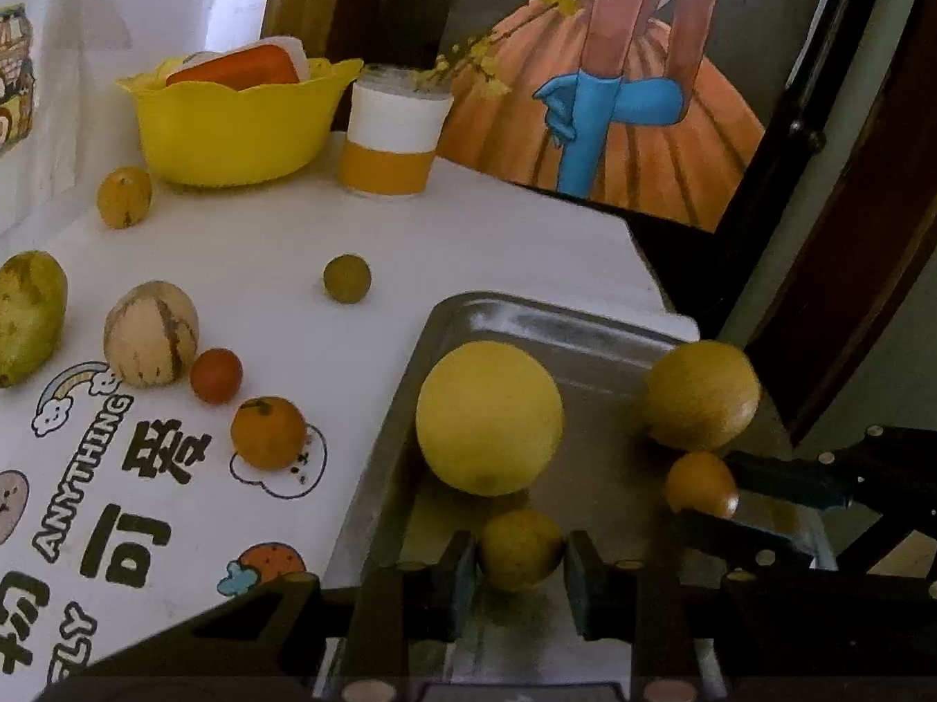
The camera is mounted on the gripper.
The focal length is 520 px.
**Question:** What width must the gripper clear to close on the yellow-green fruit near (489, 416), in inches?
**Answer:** Measured across, the yellow-green fruit near (489, 416) comes to 2.1 in.

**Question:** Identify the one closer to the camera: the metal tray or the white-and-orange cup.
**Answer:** Between the metal tray and the white-and-orange cup, the lens is nearest to the metal tray.

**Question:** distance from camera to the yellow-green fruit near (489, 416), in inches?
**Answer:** The distance from the camera to the yellow-green fruit near (489, 416) comes out to 7.0 in.

